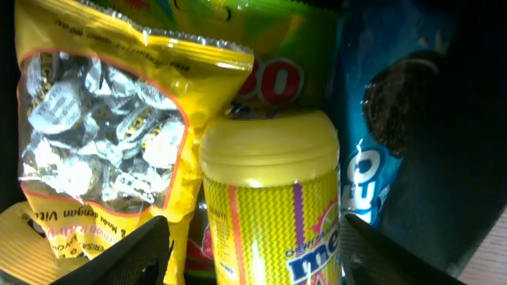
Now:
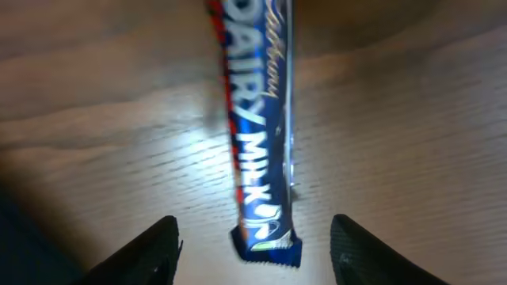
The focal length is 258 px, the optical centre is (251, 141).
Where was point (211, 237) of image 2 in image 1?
out of view
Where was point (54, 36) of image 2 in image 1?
out of view
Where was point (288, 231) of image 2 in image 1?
out of view
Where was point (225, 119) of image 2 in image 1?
out of view
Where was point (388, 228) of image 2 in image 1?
out of view
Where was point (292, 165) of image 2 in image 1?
out of view
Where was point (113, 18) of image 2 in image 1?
out of view
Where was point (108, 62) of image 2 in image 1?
out of view
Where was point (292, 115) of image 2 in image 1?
out of view
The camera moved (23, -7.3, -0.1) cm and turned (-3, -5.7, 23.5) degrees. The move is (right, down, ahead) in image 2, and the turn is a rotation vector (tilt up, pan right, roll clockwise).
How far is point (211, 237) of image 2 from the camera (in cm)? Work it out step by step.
In image 1: out of view, so can't triangulate
Estimated depth ≈ 15.5 cm
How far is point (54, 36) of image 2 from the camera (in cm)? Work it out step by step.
In image 1: out of view, so can't triangulate
Estimated depth ≈ 9.9 cm
